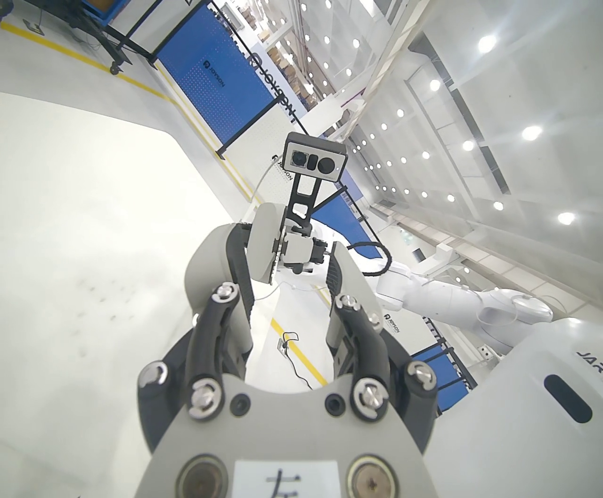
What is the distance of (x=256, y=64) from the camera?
105.36 inches

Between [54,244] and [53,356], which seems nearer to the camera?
[53,356]

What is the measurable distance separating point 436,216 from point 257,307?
23.138 feet

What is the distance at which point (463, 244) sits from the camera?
553.9cm

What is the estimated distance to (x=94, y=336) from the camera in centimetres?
24.0

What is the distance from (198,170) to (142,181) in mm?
2130

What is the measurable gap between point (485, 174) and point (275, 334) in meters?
5.194

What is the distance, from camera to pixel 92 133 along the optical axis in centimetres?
38.5

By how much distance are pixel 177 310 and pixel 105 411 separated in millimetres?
161

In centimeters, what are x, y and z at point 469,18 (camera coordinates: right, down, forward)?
(250.5, -326.8, 278.5)

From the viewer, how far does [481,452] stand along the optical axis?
27.8cm

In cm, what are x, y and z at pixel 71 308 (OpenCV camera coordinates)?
(-24.3, 6.4, 23.2)

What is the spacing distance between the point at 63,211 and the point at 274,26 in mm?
7950

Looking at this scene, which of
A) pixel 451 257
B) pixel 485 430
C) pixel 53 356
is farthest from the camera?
pixel 451 257

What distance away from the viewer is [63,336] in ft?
0.702

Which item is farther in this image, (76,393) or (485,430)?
(485,430)

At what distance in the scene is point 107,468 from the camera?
18.9 centimetres

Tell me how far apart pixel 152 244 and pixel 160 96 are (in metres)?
2.954

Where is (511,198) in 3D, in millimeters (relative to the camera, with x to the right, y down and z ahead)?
(4292, -1001, 4169)

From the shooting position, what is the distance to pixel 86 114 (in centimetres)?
39.6

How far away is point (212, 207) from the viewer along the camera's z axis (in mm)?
649

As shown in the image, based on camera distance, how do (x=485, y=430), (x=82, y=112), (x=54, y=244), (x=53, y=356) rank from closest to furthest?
(x=53, y=356) → (x=54, y=244) → (x=485, y=430) → (x=82, y=112)

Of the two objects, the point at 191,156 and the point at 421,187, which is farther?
the point at 421,187
